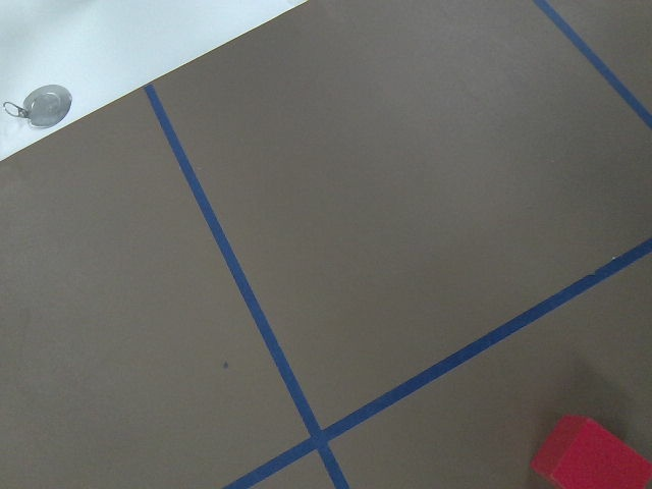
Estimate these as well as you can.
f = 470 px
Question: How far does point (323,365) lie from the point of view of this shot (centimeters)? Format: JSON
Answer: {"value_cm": 40.7}

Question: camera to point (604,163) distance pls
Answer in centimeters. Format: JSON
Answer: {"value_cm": 43.4}

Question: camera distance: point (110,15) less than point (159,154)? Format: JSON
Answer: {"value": false}

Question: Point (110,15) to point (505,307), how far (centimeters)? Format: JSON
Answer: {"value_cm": 60.2}

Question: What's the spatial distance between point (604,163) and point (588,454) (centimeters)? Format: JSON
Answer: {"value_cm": 25.8}

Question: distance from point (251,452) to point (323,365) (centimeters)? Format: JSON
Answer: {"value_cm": 9.2}

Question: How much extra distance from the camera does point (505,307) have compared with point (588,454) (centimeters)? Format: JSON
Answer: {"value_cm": 8.4}

